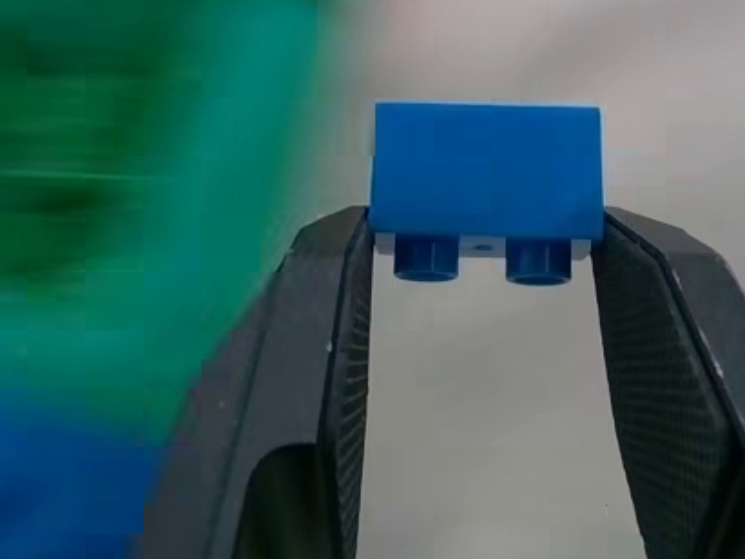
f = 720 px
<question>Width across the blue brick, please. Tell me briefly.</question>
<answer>The width across the blue brick works out to 21 millimeters.</answer>
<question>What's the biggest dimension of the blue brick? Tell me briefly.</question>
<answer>Judging from the image, the blue brick is about 30 millimeters long.</answer>
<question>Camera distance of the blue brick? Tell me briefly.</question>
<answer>Looking through the camera, the blue brick is about 94 millimeters away.</answer>
